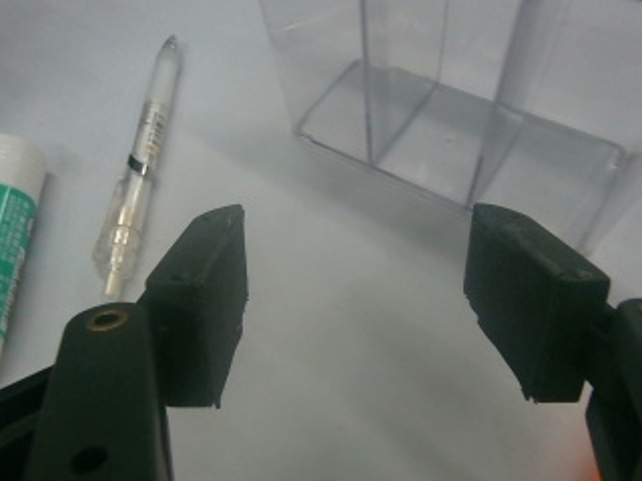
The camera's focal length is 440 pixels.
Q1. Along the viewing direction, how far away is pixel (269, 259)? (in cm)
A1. Estimated at 15.9 cm.

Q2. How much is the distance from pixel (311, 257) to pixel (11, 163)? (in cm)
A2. roughly 12.5 cm

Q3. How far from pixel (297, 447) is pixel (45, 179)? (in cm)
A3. Roughly 16.0 cm in a straight line.

